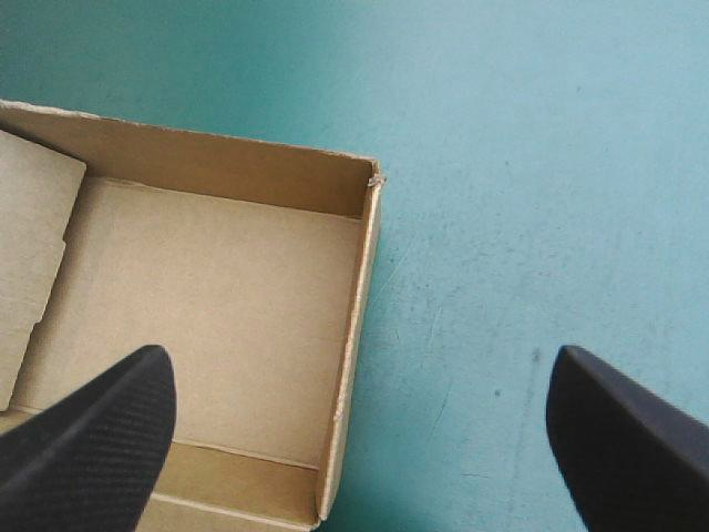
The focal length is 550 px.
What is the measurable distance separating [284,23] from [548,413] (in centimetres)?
43.3

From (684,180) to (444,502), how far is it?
0.291 m

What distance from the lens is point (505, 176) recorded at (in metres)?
0.422

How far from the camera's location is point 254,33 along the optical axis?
0.476 metres

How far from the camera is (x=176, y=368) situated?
39.0 centimetres

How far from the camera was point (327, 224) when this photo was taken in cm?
41.7

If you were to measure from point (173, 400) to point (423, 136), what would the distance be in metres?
0.351

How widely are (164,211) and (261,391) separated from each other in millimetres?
159

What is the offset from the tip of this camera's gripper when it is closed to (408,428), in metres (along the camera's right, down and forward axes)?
(0.036, 0.095, 0.249)

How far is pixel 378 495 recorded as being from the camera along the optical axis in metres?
0.361

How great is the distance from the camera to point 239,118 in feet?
1.479

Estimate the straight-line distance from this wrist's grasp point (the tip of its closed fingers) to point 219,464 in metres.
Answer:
0.258

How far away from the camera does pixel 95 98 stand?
0.463m

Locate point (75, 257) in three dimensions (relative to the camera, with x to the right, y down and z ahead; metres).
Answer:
(-0.210, 0.013, 0.418)

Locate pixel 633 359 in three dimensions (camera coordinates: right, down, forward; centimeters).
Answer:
(19.0, 8.1, 37.6)

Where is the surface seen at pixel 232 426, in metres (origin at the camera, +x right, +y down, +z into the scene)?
(-0.083, 0.127, 0.376)

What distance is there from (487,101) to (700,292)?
0.683 ft

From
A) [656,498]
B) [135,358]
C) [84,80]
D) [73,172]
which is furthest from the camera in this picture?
[84,80]

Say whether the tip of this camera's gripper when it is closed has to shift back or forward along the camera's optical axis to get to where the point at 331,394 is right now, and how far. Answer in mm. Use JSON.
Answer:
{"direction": "forward", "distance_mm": 257}

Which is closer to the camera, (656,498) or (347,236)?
(656,498)

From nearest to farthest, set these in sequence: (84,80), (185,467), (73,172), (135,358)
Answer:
(135,358)
(185,467)
(73,172)
(84,80)

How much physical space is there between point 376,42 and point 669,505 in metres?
0.440

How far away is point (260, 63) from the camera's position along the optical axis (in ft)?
1.529

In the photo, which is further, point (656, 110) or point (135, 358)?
point (656, 110)

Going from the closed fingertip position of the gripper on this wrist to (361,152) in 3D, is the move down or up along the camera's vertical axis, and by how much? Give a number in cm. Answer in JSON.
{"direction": "up", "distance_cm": 10.2}

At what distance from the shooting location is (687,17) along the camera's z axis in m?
0.458
